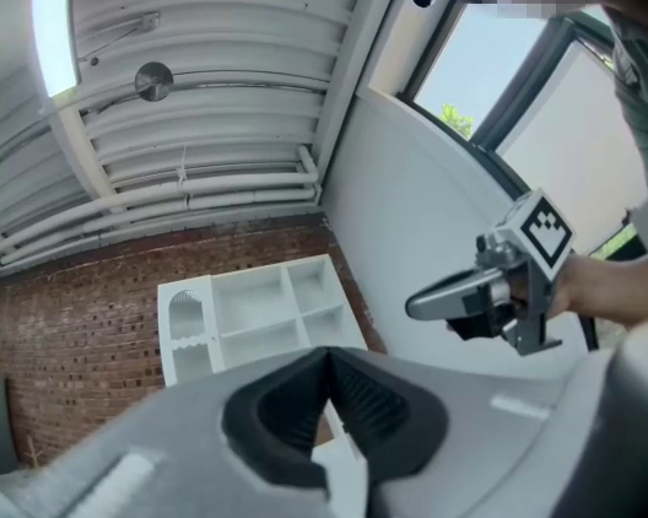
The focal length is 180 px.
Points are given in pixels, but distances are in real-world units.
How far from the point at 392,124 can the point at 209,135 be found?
124.9 centimetres

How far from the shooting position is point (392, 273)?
46.59 inches

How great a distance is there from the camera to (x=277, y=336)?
1065mm

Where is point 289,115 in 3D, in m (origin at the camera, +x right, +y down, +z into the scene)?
(-0.264, -1.102, 1.202)

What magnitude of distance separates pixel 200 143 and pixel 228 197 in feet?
1.597

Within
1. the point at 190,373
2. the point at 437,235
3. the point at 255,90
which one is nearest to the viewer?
the point at 190,373

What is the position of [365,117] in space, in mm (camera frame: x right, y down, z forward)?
(285, -968, 1071)

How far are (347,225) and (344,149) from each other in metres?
0.619

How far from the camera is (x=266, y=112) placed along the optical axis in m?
1.090

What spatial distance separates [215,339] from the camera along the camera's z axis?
74.7 centimetres

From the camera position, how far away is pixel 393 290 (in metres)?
1.194

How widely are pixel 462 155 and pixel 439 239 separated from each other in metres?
0.410

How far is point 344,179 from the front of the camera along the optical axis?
1.428 meters

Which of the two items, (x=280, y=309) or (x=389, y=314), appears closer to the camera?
(x=280, y=309)

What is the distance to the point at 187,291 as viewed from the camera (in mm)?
812

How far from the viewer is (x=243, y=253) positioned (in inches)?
52.87

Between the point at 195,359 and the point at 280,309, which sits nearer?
the point at 195,359

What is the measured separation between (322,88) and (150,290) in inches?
74.43

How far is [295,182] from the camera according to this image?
4.178ft

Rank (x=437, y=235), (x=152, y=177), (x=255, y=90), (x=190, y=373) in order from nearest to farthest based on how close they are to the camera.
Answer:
(x=190, y=373)
(x=437, y=235)
(x=255, y=90)
(x=152, y=177)

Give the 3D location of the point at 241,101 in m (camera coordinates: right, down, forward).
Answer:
(-0.558, -1.076, 0.966)

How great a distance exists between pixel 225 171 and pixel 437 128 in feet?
5.117

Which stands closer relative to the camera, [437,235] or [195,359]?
[195,359]
